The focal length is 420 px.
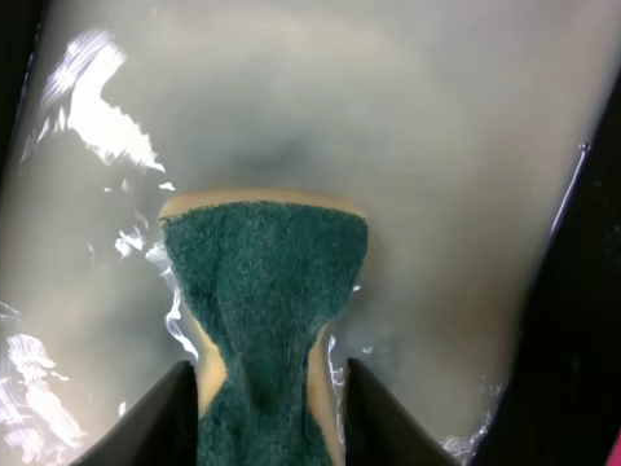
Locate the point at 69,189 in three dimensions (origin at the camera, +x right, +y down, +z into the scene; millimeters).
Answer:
(-77, -14, 127)

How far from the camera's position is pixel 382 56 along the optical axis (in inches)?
5.15

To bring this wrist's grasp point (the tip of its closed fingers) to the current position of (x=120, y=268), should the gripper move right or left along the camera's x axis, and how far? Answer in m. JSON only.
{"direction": "left", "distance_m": 0.052}

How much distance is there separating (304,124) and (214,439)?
0.09m

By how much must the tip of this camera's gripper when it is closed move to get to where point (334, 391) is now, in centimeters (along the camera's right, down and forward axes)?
(1.8, 1.8, 4.5)

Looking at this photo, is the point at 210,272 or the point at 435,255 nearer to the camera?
the point at 210,272

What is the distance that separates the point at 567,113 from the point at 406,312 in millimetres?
79

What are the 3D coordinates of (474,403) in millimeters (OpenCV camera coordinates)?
(54, 57, 145)

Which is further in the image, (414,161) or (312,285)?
(414,161)

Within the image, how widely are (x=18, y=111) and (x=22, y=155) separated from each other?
0.044ft

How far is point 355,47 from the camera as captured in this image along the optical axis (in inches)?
5.11

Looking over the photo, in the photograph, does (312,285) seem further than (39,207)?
No

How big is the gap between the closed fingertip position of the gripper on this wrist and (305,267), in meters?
0.03

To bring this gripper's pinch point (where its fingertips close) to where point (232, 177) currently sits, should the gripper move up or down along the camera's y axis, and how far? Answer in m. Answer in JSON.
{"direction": "up", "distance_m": 0.051}

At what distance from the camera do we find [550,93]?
0.14 m

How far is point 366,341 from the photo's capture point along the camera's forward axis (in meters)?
0.14

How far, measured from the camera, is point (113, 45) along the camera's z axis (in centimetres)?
12.3

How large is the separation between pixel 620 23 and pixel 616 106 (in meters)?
0.03

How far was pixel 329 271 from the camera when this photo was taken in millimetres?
106

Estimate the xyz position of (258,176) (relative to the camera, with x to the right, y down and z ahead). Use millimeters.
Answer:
(-17, -18, 132)

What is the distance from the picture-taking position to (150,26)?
0.406 feet

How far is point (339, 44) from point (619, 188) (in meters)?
0.09

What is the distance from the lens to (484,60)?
0.13m

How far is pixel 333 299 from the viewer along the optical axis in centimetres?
10.7
